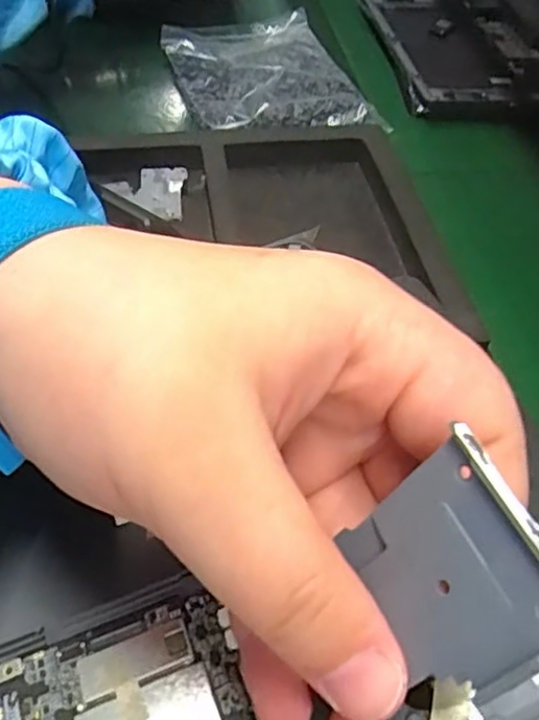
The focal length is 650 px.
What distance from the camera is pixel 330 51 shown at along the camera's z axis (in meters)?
0.581

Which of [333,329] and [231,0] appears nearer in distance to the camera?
[333,329]

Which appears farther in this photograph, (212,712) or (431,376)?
(212,712)

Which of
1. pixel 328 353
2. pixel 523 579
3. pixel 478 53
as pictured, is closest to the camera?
pixel 523 579

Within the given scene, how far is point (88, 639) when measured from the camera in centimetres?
15.7

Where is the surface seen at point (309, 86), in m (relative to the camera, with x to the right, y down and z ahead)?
(0.033, -0.227, 0.530)

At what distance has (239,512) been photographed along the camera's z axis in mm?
103

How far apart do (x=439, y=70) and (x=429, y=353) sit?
574mm

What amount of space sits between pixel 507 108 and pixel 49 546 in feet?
1.726

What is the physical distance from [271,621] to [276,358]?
4.2cm

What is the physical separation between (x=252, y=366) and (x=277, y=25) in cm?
58.9

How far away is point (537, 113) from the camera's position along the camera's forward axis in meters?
0.533

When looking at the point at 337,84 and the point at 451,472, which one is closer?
the point at 451,472

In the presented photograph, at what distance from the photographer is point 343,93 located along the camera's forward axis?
527 mm

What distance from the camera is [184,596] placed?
0.540ft

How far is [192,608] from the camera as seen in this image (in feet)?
0.531

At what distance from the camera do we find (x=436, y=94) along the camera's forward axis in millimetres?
555

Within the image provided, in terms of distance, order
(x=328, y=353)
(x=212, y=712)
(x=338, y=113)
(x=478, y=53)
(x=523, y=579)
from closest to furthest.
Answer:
(x=523, y=579) < (x=328, y=353) < (x=212, y=712) < (x=338, y=113) < (x=478, y=53)

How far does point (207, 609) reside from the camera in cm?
16.2

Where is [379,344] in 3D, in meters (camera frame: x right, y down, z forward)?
(0.020, -0.003, 0.116)

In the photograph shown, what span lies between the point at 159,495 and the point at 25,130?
0.103 metres

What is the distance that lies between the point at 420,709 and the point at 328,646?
0.186 feet

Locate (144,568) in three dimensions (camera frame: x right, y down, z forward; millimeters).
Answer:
(-32, 53, 171)
